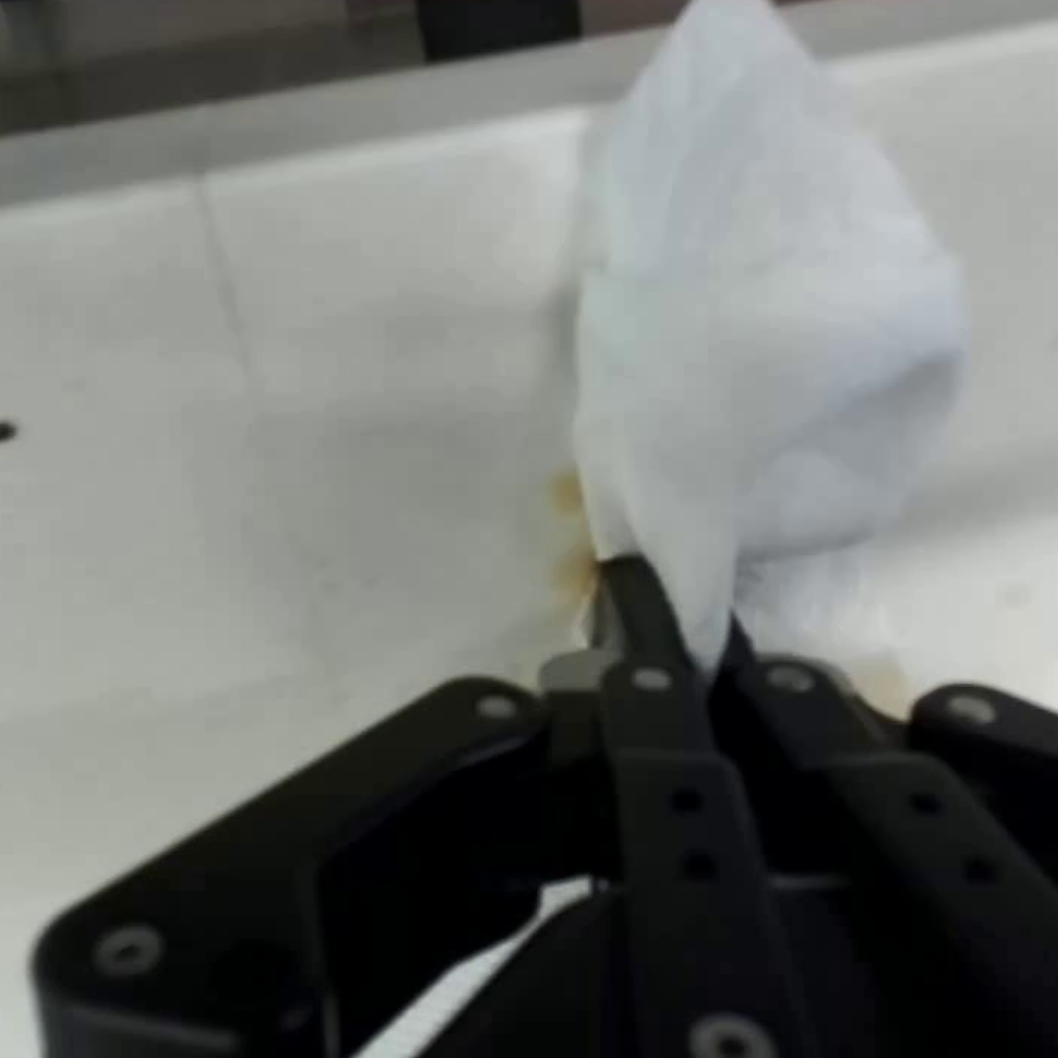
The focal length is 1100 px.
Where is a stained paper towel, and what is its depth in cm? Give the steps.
Position in the image: (774, 289)
Edges: (578, 319), (964, 326)
Size in the image = √((964 − 578)² + (326 − 319)²) = 386 px
Actual size ≈ 5.3 cm
Distance from the camera = focal length × actual size ÷ size in the image = 1100 × 5.3 ÷ 386 = 15.1 cm
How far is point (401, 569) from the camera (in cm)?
16.4
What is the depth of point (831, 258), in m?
0.143
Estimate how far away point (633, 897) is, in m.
0.085
